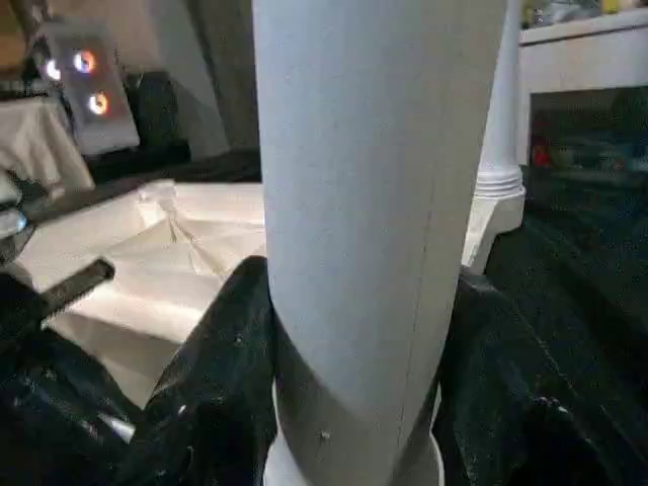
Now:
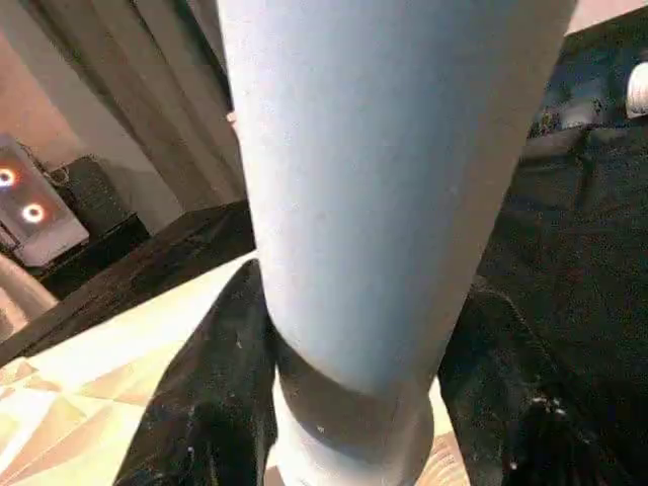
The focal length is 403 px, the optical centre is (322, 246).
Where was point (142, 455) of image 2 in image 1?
on the gripper
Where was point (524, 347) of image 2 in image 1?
on the gripper
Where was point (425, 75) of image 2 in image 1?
out of view
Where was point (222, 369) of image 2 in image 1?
on the gripper
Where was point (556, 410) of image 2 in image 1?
on the gripper
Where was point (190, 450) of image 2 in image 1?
on the gripper
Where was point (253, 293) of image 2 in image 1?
on the gripper
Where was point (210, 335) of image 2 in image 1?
on the gripper
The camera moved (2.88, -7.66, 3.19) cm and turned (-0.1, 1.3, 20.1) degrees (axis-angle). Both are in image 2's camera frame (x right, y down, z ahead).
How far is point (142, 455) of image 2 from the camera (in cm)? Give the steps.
Match in image 1: it moves with the camera, so can't triangulate
Estimated depth ≈ 5.6 cm
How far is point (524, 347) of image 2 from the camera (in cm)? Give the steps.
Match in image 1: it moves with the camera, so can't triangulate
Estimated depth ≈ 7.1 cm
